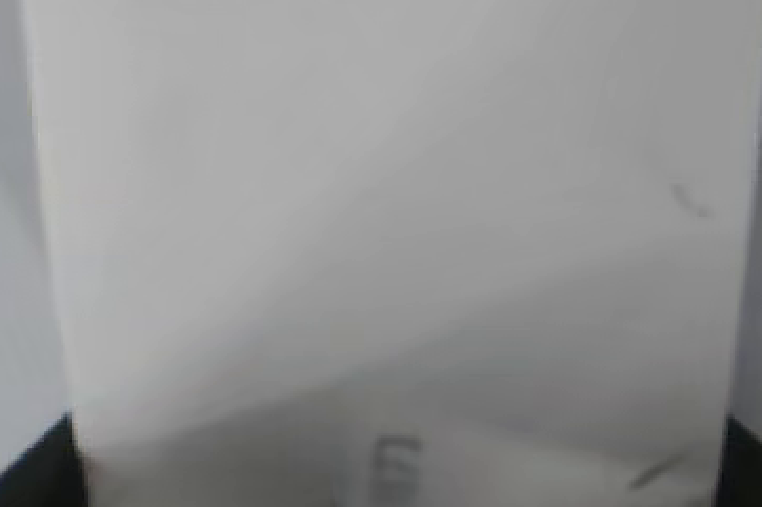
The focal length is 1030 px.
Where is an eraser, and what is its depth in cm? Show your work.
Position in the image: (400, 198)
Endpoints: (53, 284), (742, 284)
Size in pixels = 742 − 53 = 689 px
True size ≈ 6.0 cm
Depth = focal length × true size ÷ size in pixels = 1030 × 6.0 ÷ 689 = 9.0 cm
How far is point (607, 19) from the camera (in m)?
0.08
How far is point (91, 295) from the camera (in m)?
0.09
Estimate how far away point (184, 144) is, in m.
0.09
